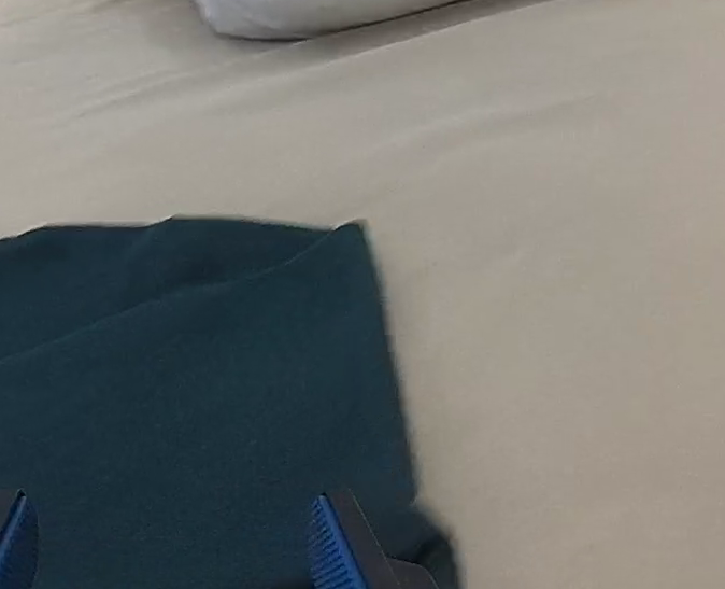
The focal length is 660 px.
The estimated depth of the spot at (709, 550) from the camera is 0.18 m.
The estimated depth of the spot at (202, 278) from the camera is 0.26 m.
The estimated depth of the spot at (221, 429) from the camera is 0.21 m.
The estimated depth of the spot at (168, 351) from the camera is 0.24 m.
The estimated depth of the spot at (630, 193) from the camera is 0.30 m.
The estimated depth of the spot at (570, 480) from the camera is 0.20 m.
